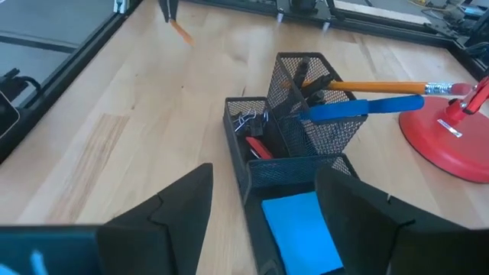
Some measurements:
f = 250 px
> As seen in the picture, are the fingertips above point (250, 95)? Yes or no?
No.
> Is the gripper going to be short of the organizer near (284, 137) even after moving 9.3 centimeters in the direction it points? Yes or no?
Yes.
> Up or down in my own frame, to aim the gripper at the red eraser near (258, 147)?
Down.
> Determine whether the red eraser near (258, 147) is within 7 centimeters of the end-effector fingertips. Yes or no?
No.
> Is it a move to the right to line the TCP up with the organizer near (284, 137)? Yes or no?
Yes.
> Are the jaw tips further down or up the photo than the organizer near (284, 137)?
Down.
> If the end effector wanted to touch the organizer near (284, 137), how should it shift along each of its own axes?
Right 3.3 centimeters, down 3.7 centimeters, forward 15.3 centimeters.
